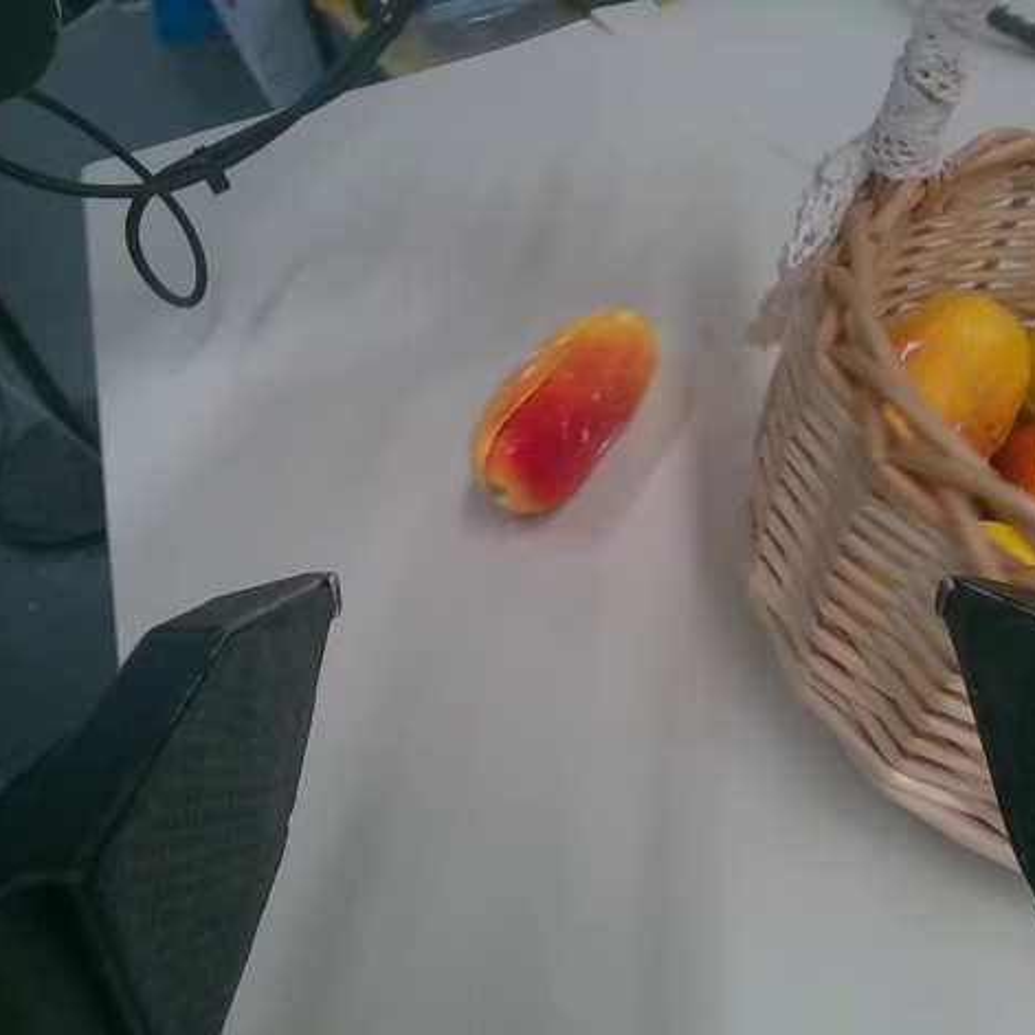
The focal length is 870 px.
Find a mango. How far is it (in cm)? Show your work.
Position in the image: (550, 423)
Endpoints: (517, 371), (610, 441)
Size in pixels = sqrt((610 - 517)**2 + (441 - 371)**2) = 116 px
True size ~ 4.2 cm
Distance from the camera = focal length * true size / size in pixels = 870 * 4.2 / 116 = 31.5 cm
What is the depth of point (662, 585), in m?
0.302
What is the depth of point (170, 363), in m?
0.418
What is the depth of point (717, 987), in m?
0.217
